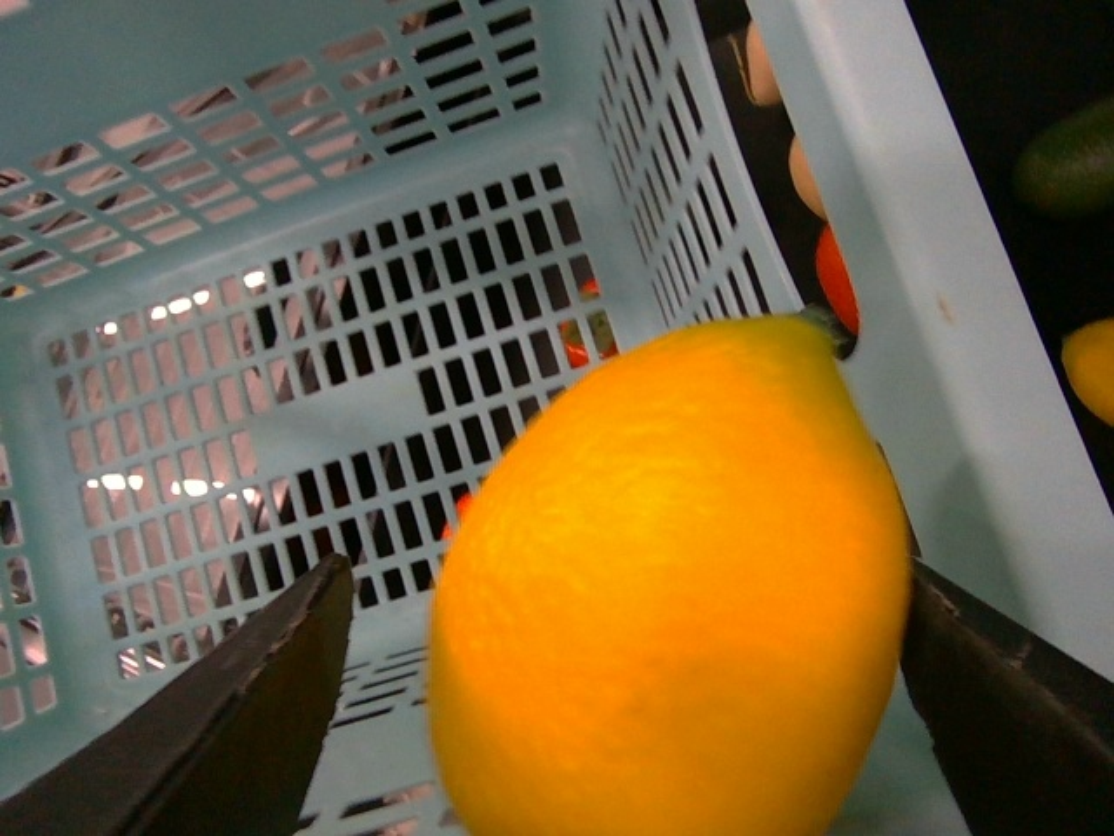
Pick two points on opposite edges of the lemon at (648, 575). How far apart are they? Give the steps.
Real span: about 5.9 cm
Edge pixels: (439, 575), (911, 575)
Span in the image = 911 - 439 = 472 px
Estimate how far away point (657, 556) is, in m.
0.076
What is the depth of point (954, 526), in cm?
11.3
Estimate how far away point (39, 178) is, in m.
0.247
